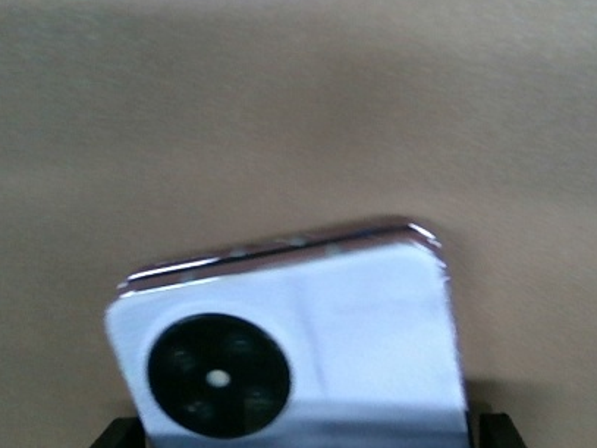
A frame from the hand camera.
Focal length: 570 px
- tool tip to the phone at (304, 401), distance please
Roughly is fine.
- 4 centimeters
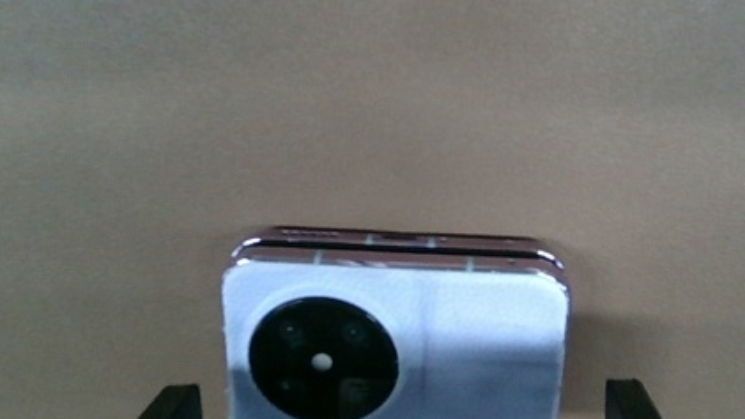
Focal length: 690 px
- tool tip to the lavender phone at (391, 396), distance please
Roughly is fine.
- 2 centimeters
